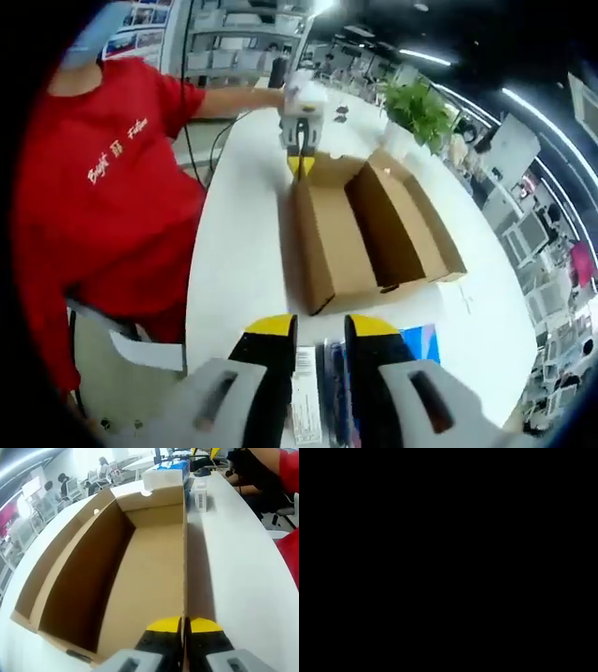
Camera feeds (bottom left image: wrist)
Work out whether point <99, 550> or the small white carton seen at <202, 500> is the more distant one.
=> the small white carton seen at <202, 500>
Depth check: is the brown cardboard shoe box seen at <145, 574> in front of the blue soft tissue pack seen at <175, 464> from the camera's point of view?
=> yep
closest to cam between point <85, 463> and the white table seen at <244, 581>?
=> the white table seen at <244, 581>
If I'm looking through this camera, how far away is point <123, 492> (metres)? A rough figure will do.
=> 0.64 m
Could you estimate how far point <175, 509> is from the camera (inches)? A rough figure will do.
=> 11 in
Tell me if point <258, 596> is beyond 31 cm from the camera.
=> nope
